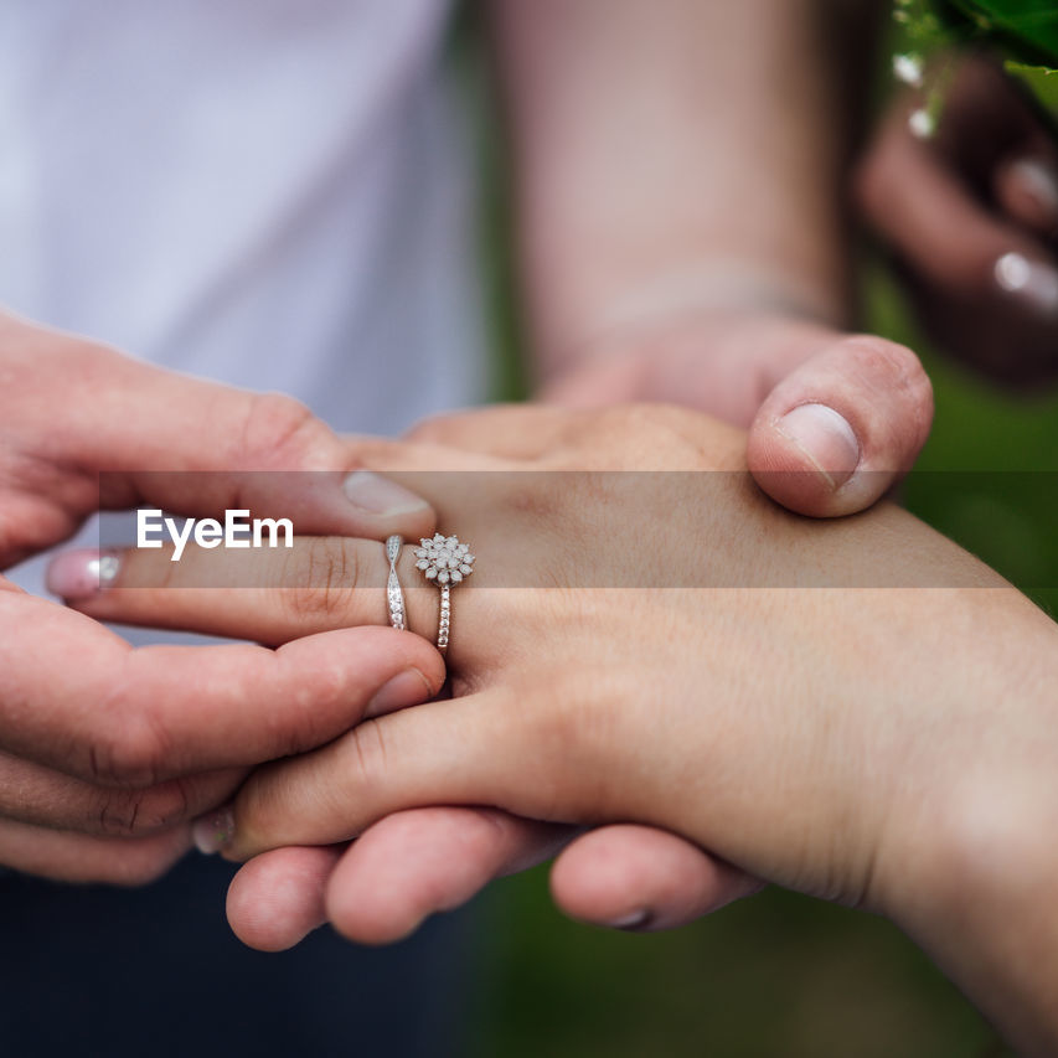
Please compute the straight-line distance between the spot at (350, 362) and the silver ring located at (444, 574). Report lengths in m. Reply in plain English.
Close to 0.098 metres.
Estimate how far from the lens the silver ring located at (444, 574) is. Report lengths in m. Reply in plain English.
Depth: 0.242 metres.
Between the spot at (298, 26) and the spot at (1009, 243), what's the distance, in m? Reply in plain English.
That's roughly 0.157 metres.
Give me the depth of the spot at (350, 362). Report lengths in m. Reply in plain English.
That's 0.327 metres.
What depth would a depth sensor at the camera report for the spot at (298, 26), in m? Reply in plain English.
I'd estimate 0.284 metres.
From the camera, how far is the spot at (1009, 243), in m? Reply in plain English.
Around 0.307 metres.
